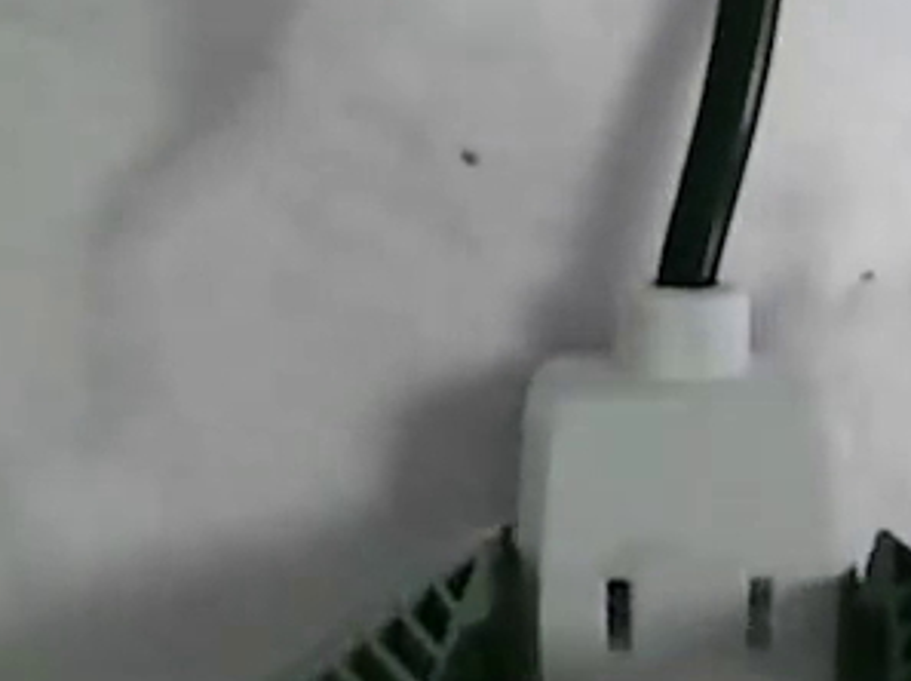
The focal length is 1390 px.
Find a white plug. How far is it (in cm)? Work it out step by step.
Pixel: (679, 532)
Opposite edges: (539, 602), (839, 599)
Apparent span = √((839 − 539)² + (602 − 599)²) = 300 px
Real span ≈ 2.5 cm
Depth = focal length × real span ÷ apparent span = 1390 × 2.5 ÷ 300 = 11.6 cm
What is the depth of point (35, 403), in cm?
12.2
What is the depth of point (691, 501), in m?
0.112
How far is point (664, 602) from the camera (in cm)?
11.3
